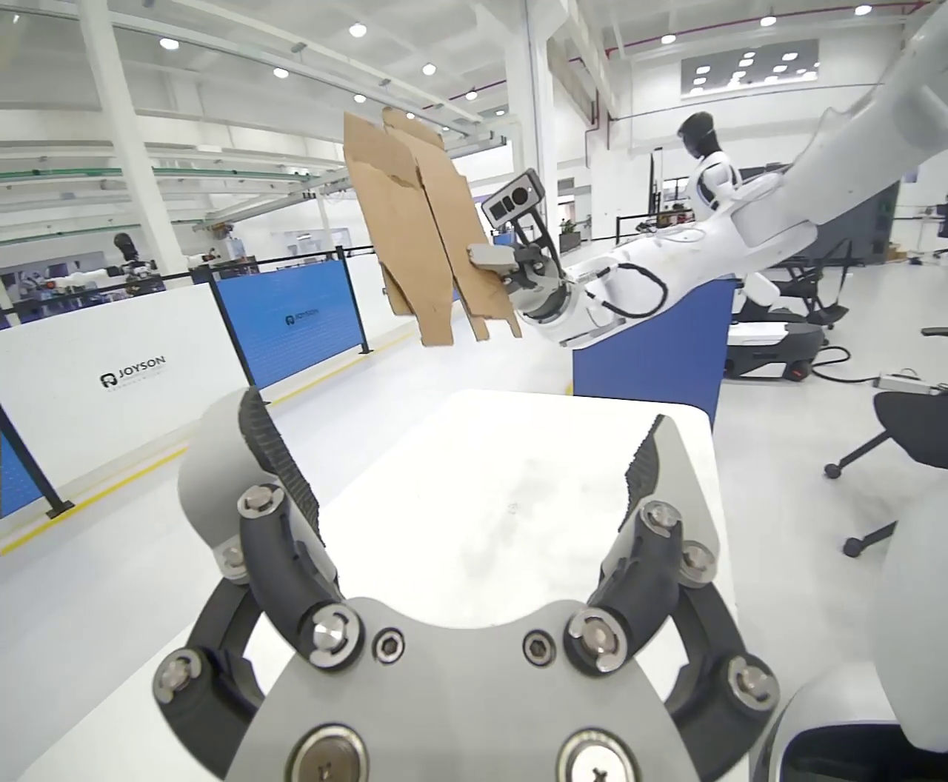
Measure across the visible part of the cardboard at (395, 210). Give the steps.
Real size ≈ 17.1 cm
Endpoints: (367, 121), (439, 345)
Size in pixels = √((439 − 367)² + (345 − 121)²) = 235 px
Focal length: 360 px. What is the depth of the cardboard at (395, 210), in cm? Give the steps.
Depth = focal length × real size / size in pixels = 360 × 17.1 / 235 = 26.2 cm
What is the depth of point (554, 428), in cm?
73.9
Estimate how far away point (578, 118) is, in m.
6.190
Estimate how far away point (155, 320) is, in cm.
229.7
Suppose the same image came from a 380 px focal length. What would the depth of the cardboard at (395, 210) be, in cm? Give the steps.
Depth = focal length × real size / size in pixels = 380 × 17.1 / 235 = 27.7 cm
